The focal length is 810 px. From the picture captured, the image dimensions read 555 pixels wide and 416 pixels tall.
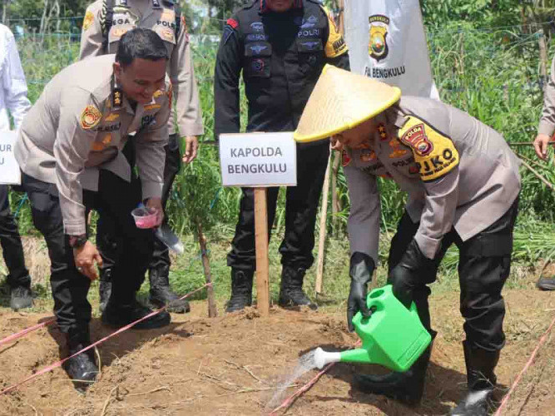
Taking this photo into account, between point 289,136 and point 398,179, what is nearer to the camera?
point 398,179

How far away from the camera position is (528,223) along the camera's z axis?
7.13 m

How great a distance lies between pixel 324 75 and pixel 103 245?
2.11 m

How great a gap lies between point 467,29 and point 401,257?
5.49m

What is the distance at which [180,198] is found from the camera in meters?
7.53

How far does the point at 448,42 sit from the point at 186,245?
348cm

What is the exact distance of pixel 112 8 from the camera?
200 inches

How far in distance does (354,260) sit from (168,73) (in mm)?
2156

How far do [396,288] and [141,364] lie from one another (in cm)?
152

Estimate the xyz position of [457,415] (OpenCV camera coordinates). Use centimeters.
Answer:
(85, 99, 387)

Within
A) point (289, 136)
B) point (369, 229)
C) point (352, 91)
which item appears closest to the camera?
point (352, 91)

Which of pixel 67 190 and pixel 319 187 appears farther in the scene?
pixel 319 187

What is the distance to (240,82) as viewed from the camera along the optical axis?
345 inches

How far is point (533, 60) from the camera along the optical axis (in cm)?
844

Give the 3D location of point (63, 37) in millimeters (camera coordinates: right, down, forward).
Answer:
(-2945, -2355, 11195)

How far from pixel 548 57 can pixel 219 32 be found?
593 cm

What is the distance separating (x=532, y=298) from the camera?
574cm

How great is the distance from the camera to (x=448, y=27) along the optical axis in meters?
9.00

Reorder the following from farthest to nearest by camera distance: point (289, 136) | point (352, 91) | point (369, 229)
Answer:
point (289, 136), point (369, 229), point (352, 91)

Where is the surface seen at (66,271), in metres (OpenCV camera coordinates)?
(-1.09, 0.33, 4.19)

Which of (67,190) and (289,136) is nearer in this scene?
(67,190)

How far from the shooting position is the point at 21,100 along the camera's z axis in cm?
565

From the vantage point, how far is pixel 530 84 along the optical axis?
820 cm
